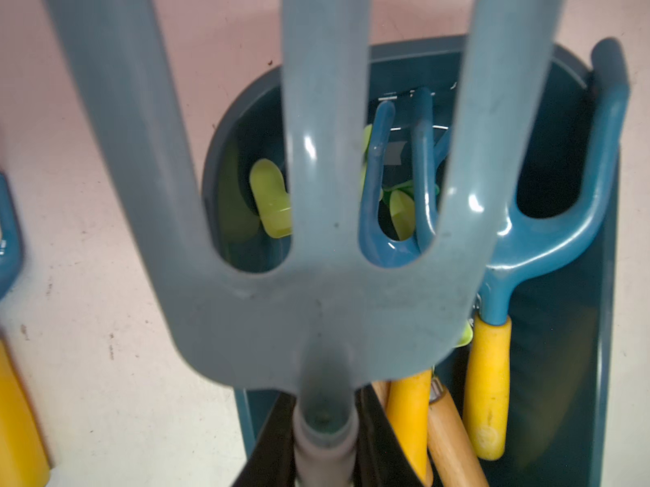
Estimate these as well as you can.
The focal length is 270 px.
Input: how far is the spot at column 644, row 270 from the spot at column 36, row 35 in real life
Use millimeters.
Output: 396 mm
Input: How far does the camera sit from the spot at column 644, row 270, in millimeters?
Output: 185 mm
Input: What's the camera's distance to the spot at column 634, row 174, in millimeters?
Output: 173 mm
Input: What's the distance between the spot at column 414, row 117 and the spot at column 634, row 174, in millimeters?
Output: 165 mm
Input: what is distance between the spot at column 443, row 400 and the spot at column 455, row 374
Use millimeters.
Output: 42 mm
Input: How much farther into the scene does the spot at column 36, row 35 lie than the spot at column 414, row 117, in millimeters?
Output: 27 mm
